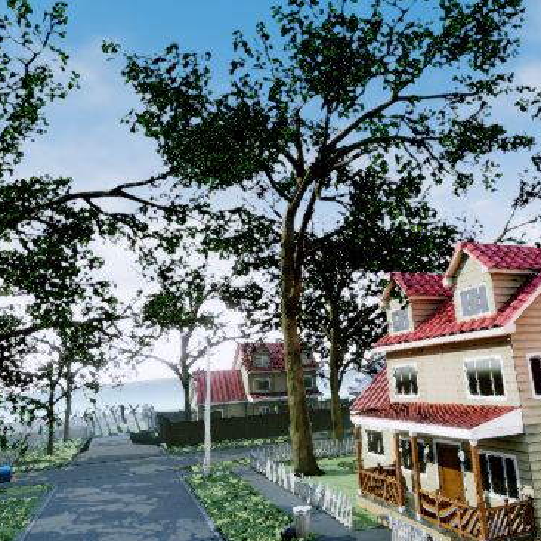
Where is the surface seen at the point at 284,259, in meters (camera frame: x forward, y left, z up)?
(29.84, -1.10, 0.74)

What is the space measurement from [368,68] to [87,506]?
24213 millimetres

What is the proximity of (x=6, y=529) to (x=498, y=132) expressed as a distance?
135 ft

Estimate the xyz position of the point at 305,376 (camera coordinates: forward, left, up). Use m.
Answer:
(55.01, -4.43, -12.07)

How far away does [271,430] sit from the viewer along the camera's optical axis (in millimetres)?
47804

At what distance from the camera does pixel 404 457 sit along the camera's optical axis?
65.2 feet

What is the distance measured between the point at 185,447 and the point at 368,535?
105ft

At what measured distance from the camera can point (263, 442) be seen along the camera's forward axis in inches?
1722

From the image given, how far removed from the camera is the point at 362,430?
25441mm

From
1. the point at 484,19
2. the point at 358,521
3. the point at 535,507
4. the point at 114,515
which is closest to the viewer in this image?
the point at 535,507

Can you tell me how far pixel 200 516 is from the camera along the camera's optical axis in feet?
69.3

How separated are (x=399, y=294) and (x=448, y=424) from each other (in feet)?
19.6

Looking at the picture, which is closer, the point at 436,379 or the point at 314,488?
the point at 436,379

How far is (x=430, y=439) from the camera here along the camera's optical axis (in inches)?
707

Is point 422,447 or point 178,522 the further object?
point 178,522

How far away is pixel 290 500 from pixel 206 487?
6349mm

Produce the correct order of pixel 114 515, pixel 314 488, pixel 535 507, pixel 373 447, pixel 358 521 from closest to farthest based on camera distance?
pixel 535 507, pixel 358 521, pixel 314 488, pixel 114 515, pixel 373 447

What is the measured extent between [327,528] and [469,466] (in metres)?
5.55

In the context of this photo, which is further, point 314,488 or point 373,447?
point 373,447

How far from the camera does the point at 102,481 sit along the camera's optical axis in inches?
1239

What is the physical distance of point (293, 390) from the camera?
1095 inches

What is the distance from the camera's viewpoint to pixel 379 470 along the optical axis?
65.9 feet

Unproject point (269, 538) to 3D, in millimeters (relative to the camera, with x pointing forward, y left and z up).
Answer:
(16490, -134, -8967)
